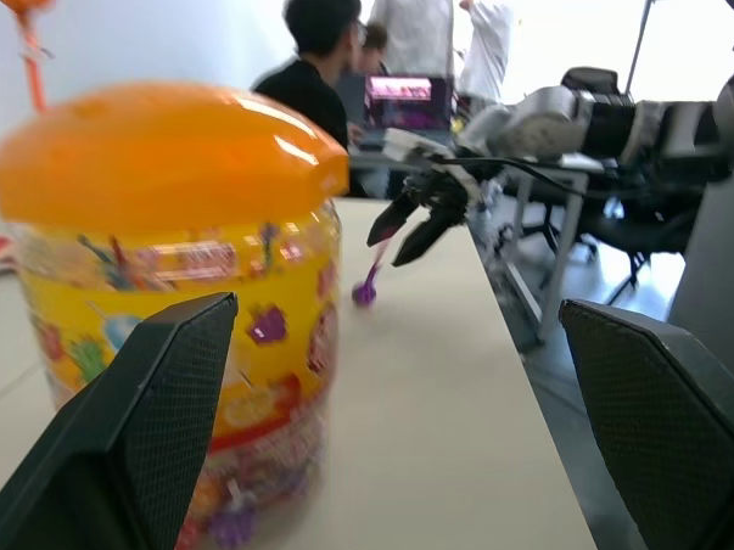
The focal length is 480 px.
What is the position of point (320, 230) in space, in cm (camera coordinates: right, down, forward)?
(-1.7, -1.6, 17.8)

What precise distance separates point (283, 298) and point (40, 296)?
3.00 inches

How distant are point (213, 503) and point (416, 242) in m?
0.313

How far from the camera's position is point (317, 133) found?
18.4 centimetres

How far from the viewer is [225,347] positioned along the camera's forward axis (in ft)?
0.308

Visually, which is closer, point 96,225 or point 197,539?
point 96,225

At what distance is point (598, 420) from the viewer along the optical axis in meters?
0.086

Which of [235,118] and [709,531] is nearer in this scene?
[709,531]

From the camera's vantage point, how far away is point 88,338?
0.150m

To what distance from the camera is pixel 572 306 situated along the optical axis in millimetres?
98

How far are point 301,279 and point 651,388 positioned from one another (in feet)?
0.403

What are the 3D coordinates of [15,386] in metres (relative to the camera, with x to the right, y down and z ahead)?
(-0.244, 0.077, 0.328)

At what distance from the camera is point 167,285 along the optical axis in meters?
0.147

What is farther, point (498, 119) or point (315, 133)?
point (498, 119)

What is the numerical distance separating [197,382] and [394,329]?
1.164ft

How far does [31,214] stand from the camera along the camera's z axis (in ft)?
0.454

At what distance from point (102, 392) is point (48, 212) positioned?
99mm

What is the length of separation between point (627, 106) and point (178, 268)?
0.418m

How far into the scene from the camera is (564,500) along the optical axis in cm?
26.0

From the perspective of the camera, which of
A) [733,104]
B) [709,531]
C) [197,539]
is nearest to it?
[709,531]

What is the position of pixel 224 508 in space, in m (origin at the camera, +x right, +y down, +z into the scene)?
(-0.059, 0.097, 0.197)

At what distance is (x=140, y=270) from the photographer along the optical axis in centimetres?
14.4

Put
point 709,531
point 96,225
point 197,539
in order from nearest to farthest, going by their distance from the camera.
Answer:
point 709,531 < point 96,225 < point 197,539
